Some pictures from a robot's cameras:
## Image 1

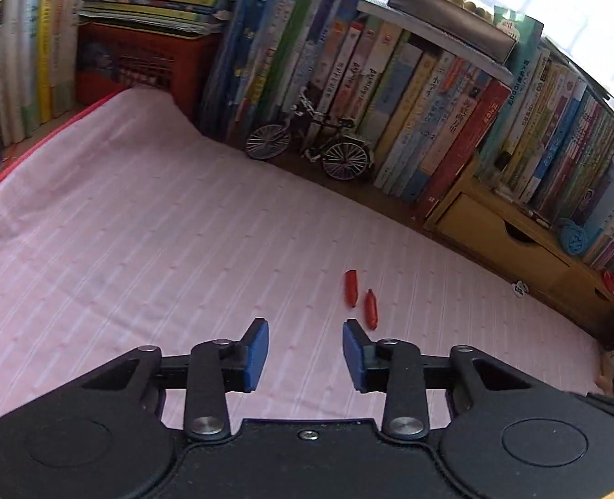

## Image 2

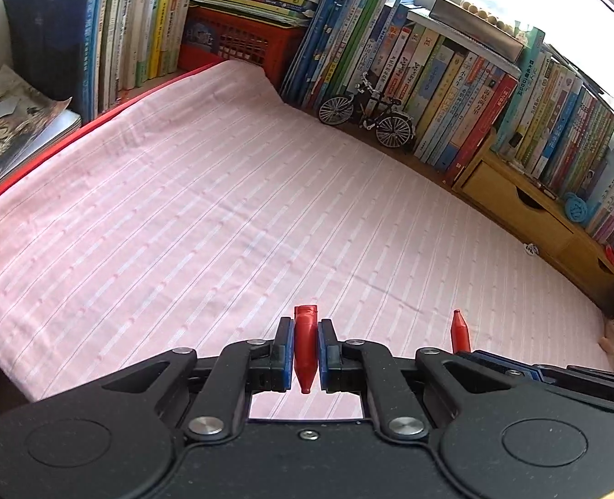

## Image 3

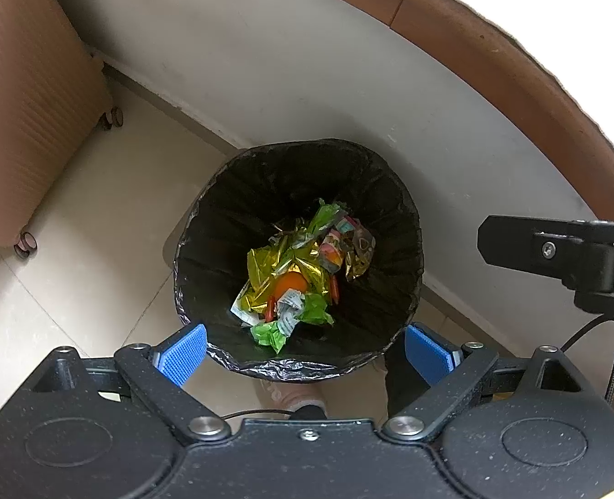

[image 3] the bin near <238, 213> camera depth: 436 mm
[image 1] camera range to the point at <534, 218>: 434 mm
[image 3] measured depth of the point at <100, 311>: 696 mm
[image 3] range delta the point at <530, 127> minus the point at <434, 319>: -577 mm
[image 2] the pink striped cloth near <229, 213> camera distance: 389 mm
